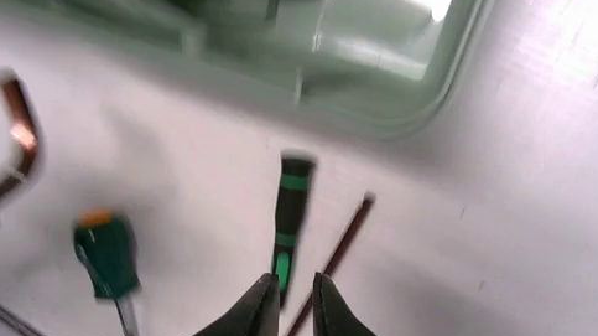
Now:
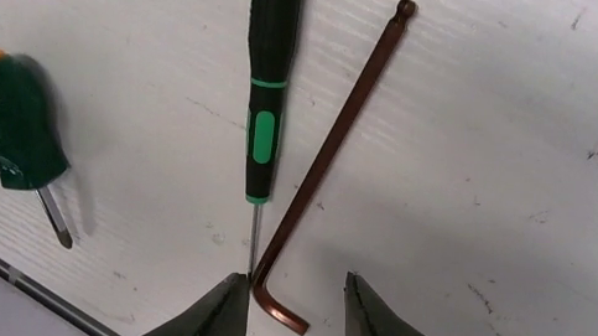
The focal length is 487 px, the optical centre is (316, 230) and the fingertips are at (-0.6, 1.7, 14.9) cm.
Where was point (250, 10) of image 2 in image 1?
[277, 198]
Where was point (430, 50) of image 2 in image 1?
[384, 221]
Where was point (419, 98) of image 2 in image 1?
[378, 248]
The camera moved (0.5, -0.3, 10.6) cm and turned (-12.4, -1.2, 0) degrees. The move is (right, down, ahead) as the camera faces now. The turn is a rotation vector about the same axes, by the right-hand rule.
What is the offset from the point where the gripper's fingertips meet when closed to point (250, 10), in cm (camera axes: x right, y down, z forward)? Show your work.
Same point in image 1: (277, 198)
Lens distortion: small
Without the rotation = (277, 198) rotated by (12.4, 1.2, 0) degrees = (286, 89)
Disparity in y = 89 − 10 = 79 px
Pixels from centre = 89 − 230 = -141 px
Depth = (focal length × move down − pixels from centre × move ahead) ÷ disparity = (487 × (-0.3) − (-141) × 10.6) ÷ 79 = (-146.1 − (-1494.6)) ÷ 79 = 1348.5 ÷ 79 = 17.1 cm
Right of the camera = (x − centre x) × depth ÷ focal length = (250 − 316) × 17.1 ÷ 487 = -2.3 cm
Down from the camera = (y − centre y) × depth ÷ focal length = (10 − 230) × 17.1 ÷ 487 = -7.7 cm
From the fingertips = (right, down, depth) − fingertips = (-2.3, -7.7, 17.1) − (-0.6, 1.7, 14.9) = (-1.7, -9.4, 2.2) cm
Is that point where the fingertips would close? no
